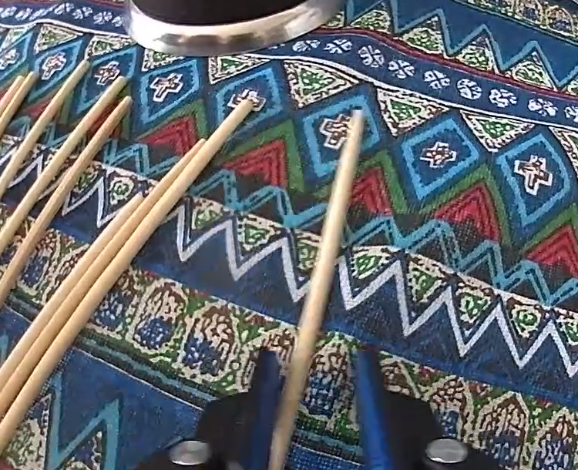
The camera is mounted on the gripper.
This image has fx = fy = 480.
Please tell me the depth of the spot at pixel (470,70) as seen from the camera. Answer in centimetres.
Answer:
About 18.4 centimetres.
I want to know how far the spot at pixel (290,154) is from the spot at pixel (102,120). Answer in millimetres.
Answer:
Straight line: 82 millimetres.
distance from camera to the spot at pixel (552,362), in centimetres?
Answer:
Close to 12.2 centimetres.
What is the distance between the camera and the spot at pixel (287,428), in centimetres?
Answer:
Maybe 12.1 centimetres.
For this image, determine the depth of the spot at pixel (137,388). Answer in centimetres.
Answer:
12.9 centimetres from the camera.
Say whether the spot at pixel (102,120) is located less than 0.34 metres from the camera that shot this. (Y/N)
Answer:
Y
